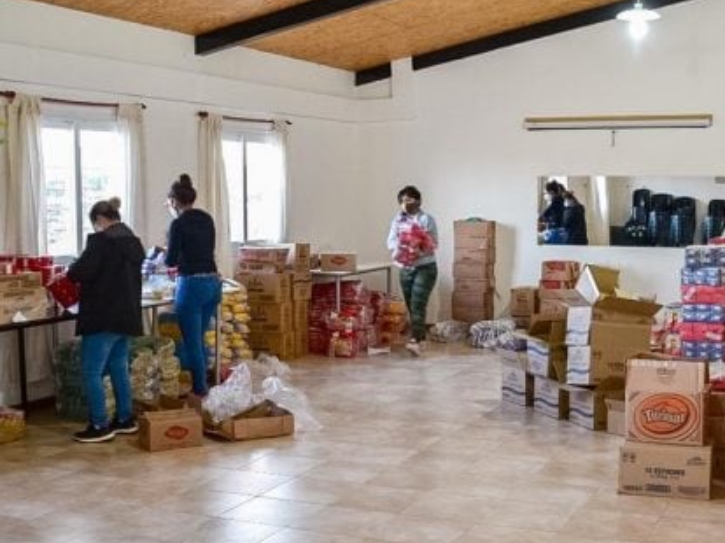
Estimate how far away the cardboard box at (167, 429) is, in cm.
594.1
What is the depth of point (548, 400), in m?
6.770
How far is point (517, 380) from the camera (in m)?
7.102
